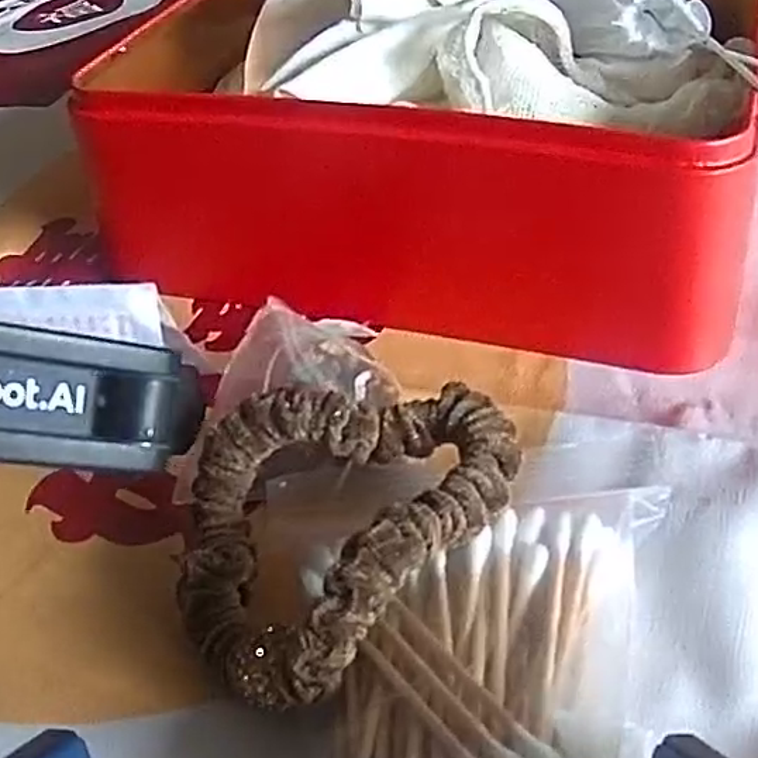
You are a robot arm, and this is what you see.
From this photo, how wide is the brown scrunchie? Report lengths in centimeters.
6.2 cm

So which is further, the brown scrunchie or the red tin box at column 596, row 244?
the red tin box

